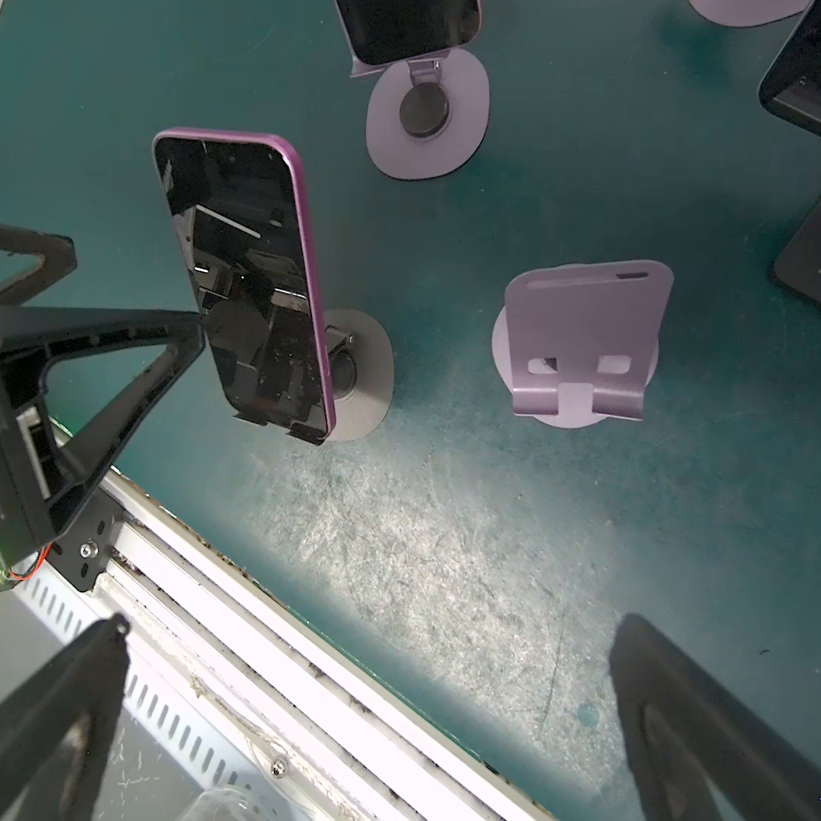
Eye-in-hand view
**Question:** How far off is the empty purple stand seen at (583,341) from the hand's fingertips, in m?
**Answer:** 0.159

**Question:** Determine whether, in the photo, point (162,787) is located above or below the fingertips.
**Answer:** below

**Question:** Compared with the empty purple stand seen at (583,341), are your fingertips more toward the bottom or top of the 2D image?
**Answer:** bottom

